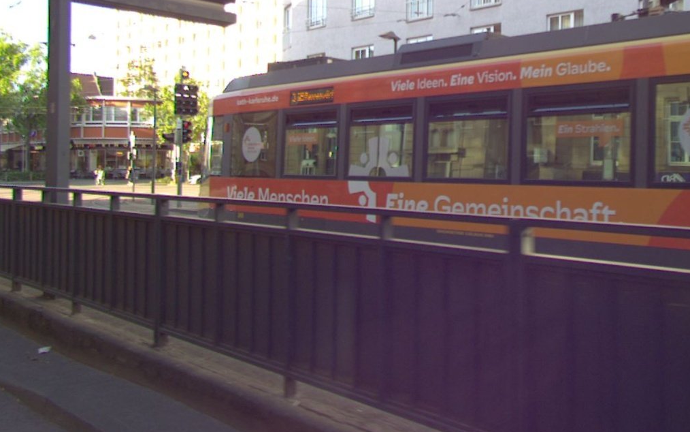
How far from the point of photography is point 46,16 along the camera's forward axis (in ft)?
20.6

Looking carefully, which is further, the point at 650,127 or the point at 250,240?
the point at 250,240

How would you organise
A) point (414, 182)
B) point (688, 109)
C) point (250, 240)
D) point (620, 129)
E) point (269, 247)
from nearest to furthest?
point (688, 109) < point (620, 129) < point (414, 182) < point (269, 247) < point (250, 240)

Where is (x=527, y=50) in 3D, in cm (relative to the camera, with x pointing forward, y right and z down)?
(887, 249, -219)

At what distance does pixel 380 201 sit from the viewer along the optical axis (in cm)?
1080

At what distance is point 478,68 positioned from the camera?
927cm

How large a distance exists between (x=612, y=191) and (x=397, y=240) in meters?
3.70

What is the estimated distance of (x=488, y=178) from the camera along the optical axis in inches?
360

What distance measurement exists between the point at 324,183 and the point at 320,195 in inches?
8.2

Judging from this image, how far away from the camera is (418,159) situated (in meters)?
10.2

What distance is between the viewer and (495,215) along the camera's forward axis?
29.9 ft

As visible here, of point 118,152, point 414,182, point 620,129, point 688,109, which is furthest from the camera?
point 118,152

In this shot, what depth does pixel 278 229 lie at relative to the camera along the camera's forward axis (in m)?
12.9

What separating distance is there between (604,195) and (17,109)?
72.5 meters

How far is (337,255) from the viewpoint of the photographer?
37.7 ft

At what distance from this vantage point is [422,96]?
10.1 meters

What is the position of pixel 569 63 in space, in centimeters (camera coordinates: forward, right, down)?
(817, 284, -187)

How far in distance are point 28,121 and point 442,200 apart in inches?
2685

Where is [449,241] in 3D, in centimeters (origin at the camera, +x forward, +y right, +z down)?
(971, 152, 36)

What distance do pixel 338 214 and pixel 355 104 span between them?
1.82 m

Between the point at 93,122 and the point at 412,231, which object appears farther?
the point at 93,122

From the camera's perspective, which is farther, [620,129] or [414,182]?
[414,182]

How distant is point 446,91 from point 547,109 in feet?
5.87
